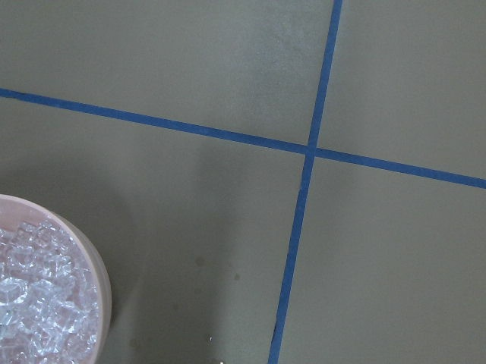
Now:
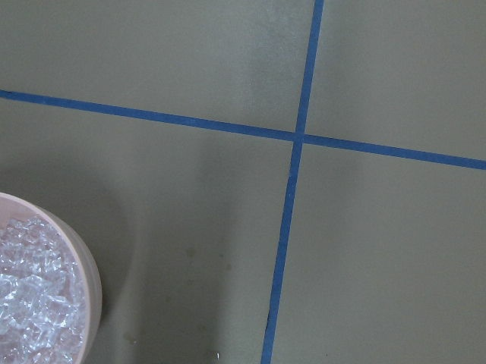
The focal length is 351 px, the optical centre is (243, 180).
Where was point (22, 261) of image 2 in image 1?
[32, 265]
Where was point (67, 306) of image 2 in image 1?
[76, 312]
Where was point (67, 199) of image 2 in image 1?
[78, 203]
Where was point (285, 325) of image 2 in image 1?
[291, 337]
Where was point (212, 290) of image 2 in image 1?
[219, 300]
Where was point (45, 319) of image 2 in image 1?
[54, 324]
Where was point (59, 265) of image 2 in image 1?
[69, 270]
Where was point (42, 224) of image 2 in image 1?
[53, 228]
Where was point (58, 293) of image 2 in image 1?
[67, 298]
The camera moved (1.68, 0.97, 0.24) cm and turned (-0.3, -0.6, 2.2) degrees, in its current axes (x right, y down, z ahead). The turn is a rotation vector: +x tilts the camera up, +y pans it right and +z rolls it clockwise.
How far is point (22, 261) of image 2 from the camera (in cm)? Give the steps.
Match in image 1: (32, 265)
Lens distortion: small
Corrected for the turn = (32, 265) rotated by (0.3, 0.6, -2.2) degrees = (41, 270)
Shift in x = 41 - 22 = 19 px
Pixels from centre = 41 - 243 = -202 px
Depth = (focal length * move right - pixels from centre * move ahead) / shift = (351 * 1.68 - (-202) * 0.24) / 19 = (589.68 - (-48.48)) / 19 = 638.16 / 19 = 33.6 cm
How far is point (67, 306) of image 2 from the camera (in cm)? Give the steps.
Match in image 1: (76, 312)
Lens distortion: small
Corrected for the turn = (76, 312) rotated by (0.3, 0.6, -2.2) degrees = (86, 315)
Shift in x = 86 - 67 = 19 px
Pixels from centre = 86 - 243 = -157 px
Depth = (focal length * move right - pixels from centre * move ahead) / shift = (351 * 1.68 - (-157) * 0.24) / 19 = (589.68 - (-37.68)) / 19 = 627.36 / 19 = 33.0 cm
